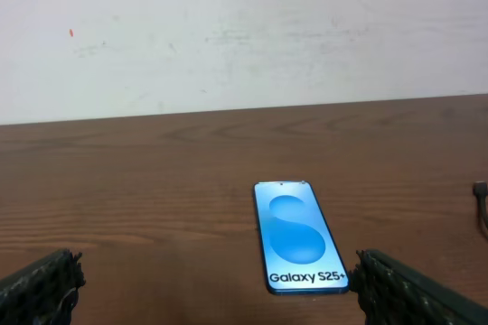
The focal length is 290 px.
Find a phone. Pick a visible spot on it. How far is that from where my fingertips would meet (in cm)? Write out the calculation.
Where the fingertips would meet: pixel (210, 266), depth ≈ 9.5 cm
Phone: pixel (305, 270), depth ≈ 27.2 cm
Forward = object depth - fingertip depth = 27.2 - 9.5 = 17.7 cm
Right of the fingertips ≈ 8.6 cm
Down from the fingertips ≈ 6.6 cm
Straight-line distance = √(forward² + right² + down²) = √(17.7² + 8.6² + 6.6²) = 20.8 cm
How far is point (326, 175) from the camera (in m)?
0.408
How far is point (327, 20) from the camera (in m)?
0.542
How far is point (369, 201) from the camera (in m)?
0.360
